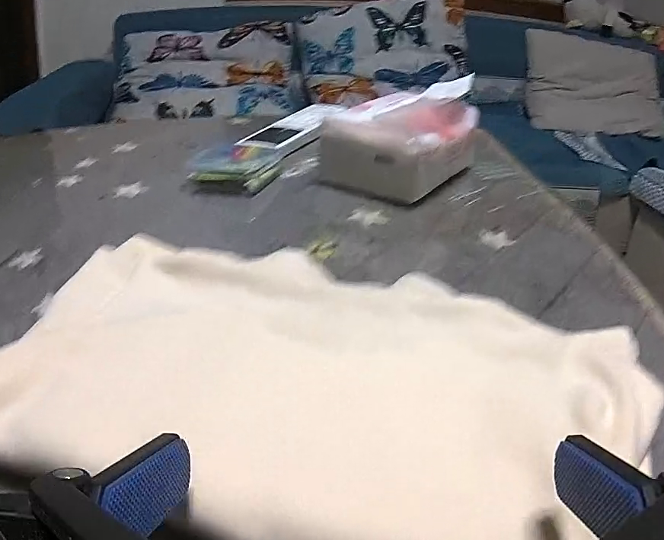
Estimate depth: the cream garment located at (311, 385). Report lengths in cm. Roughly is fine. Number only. 20
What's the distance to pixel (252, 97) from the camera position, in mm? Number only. 1728
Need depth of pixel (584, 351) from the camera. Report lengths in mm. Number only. 219
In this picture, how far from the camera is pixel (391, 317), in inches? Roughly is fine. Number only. 10
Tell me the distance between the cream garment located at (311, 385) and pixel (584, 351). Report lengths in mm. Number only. 115
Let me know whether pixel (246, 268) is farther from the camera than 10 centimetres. Yes.
